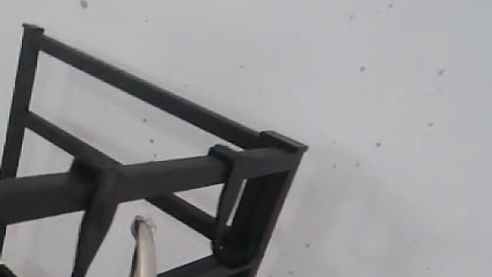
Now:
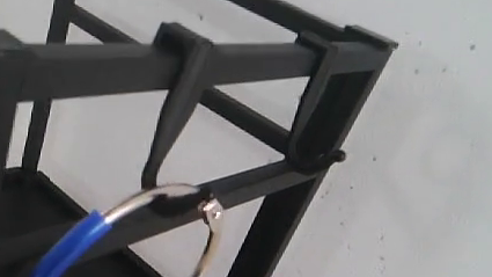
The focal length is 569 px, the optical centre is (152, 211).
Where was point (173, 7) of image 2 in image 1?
[118, 112]
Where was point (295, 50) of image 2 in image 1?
[206, 162]
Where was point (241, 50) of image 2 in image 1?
[152, 170]
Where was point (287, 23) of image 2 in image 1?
[212, 130]
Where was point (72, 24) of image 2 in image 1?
[27, 129]
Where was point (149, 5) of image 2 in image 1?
[98, 110]
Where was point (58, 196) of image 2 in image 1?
out of view
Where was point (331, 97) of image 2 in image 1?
[253, 196]
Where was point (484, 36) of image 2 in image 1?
[387, 134]
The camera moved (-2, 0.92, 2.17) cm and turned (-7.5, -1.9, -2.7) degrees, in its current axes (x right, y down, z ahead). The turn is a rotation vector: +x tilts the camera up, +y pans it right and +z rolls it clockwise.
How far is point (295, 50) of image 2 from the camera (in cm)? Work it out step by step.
Match in image 1: (206, 162)
Lens distortion: small
Corrected for the turn = (206, 162) rotated by (7.5, 1.9, 2.7) degrees = (230, 88)
Disparity in x = 230 − 295 = -65 px
Pixels from centre = 230 − 152 = 78 px
Depth = (focal length × move right − pixels from centre × move ahead) / disparity = (569 × (-2) − 78 × 2.17) / (-65) = (-1138 − 169.26) / (-65) = -1307.26 / (-65) = 20.1 cm
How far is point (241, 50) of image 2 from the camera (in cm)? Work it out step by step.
Match in image 1: (152, 170)
Lens distortion: small
Corrected for the turn = (152, 170) rotated by (7.5, 1.9, 2.7) degrees = (175, 94)
Disparity in x = 175 − 241 = -66 px
Pixels from centre = 175 − 152 = 23 px
Depth = (focal length × move right − pixels from centre × move ahead) / disparity = (569 × (-2) − 23 × 2.17) / (-66) = (-1138 − 49.91) / (-66) = -1187.91 / (-66) = 18.0 cm
